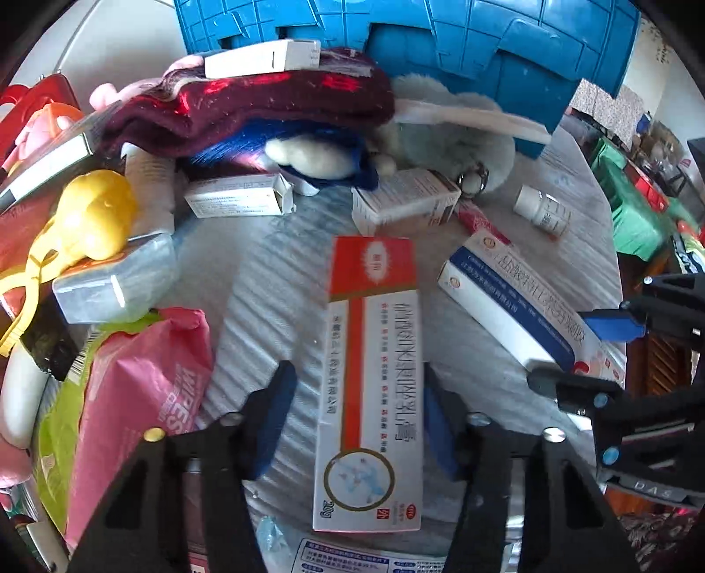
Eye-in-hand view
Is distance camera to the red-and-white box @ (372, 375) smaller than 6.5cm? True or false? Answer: false
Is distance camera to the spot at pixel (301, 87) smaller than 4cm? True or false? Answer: false
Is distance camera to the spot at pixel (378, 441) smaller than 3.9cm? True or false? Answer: false
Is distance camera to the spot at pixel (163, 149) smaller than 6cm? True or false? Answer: false
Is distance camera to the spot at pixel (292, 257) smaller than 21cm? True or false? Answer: true
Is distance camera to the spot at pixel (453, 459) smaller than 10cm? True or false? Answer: true
